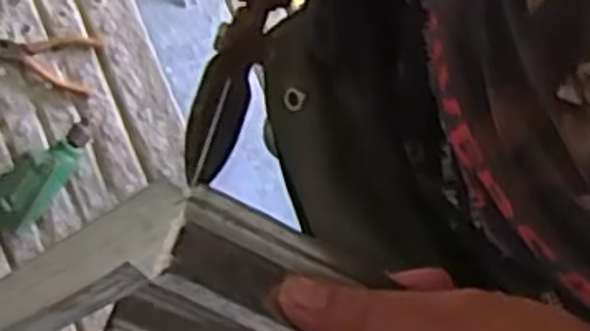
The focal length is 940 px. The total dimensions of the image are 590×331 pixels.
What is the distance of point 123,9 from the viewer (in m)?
1.511

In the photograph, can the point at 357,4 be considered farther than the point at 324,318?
Yes

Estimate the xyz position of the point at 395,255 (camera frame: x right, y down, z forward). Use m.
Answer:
(0.058, 0.052, 0.546)

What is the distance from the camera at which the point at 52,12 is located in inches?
58.71

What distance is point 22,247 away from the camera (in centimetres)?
144.1

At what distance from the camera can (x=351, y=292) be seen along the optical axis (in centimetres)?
31.6

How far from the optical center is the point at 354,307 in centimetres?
31.3

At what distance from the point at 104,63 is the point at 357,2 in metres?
1.040

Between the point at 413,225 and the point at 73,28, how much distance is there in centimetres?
105.1

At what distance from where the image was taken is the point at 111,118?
1485 millimetres

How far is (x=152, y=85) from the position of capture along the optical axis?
1.526 metres

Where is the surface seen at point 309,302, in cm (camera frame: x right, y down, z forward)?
(0.5, 4.6, 31.6)

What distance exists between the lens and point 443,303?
0.312 m

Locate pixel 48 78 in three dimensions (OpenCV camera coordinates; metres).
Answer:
(-0.402, -0.141, 1.515)

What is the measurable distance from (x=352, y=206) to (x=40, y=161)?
99.2 cm

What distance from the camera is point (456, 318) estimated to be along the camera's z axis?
1.008 feet

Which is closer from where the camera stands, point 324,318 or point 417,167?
point 324,318

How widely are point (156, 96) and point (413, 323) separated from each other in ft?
4.123

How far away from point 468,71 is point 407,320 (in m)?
0.134
